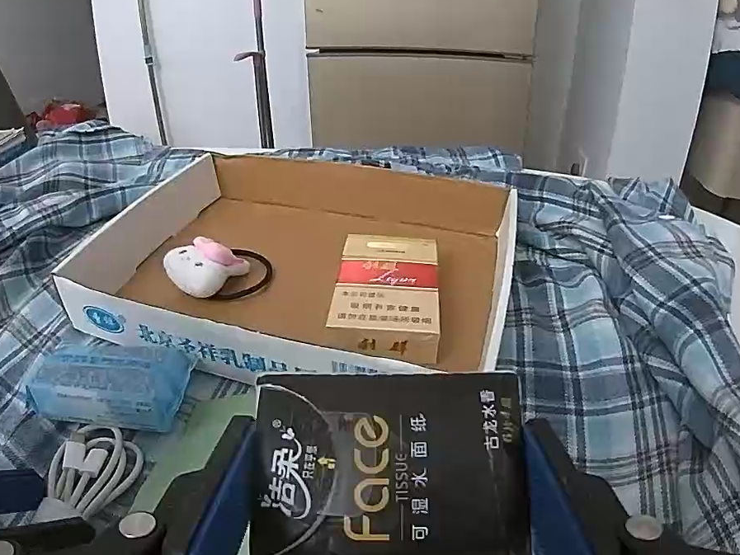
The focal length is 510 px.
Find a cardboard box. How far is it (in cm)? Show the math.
Pixel: (388, 293)
Edges: (336, 285), (439, 303)
Size in the image = √((439 − 336)² + (303 − 285)²) = 105 px
Real size ≈ 5.5 cm
Distance = focal length × real size / size in the image = 510 × 5.5 / 105 = 26.7 cm
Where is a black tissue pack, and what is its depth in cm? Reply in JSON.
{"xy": [384, 476], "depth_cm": 10.4}
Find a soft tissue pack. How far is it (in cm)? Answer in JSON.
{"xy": [77, 383], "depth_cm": 19.9}
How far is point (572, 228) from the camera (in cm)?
33.0
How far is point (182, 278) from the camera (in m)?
0.28
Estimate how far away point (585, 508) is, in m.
0.08
